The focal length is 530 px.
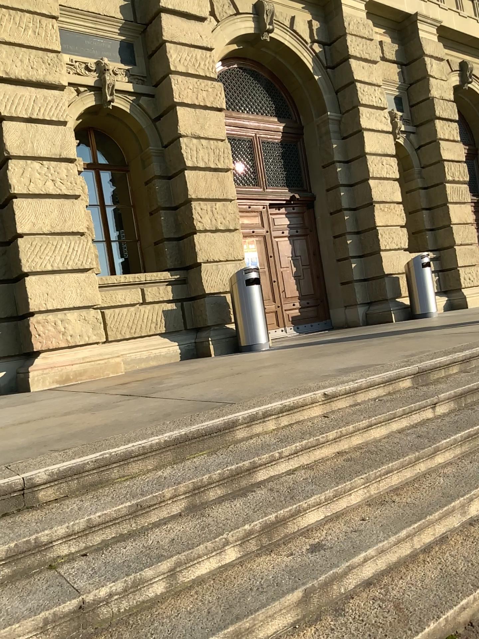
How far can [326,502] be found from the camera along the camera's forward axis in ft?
7.75

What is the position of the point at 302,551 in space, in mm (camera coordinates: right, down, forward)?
(246, 923, 2047)

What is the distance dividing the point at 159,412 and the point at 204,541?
1.16 meters

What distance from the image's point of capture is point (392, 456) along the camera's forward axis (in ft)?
8.75

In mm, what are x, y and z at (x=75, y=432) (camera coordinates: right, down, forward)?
(-850, 620, 2754)

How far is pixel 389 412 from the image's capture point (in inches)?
129

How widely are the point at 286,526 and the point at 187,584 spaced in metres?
0.51

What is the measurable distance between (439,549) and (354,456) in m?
0.61

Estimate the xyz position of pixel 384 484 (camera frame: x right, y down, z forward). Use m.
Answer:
(0.69, 0.81, 2.50)

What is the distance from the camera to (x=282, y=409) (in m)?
3.10

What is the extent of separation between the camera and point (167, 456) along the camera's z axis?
2551mm

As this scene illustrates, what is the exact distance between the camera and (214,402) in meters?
3.23

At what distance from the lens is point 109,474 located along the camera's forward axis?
2373 millimetres

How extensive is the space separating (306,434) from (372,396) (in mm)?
742

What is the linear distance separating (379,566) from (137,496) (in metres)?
1.01

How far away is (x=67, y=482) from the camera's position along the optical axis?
2.30 metres

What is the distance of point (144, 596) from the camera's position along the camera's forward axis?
183 cm
